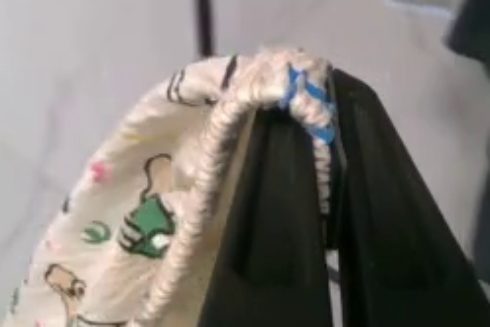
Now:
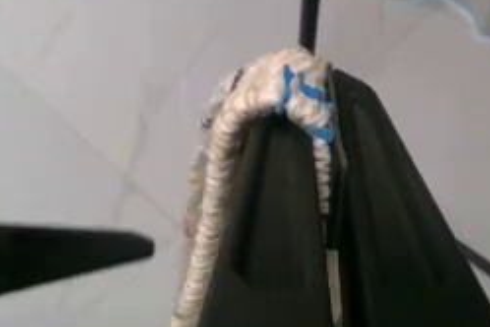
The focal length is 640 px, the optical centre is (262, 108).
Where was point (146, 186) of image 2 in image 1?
[60, 179]
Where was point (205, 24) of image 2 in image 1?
[113, 9]
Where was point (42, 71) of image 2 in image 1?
out of view
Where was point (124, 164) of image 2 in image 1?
[36, 159]
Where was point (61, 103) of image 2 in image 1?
out of view
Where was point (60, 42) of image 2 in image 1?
out of view
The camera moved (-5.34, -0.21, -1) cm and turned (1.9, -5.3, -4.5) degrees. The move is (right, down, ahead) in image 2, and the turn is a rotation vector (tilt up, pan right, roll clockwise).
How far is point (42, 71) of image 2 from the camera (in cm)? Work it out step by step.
In image 1: out of view, so can't triangulate
Depth by eye ≈ 135.8 cm
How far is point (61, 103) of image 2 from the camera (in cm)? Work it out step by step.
In image 1: out of view, so can't triangulate
Depth by eye ≈ 130.8 cm
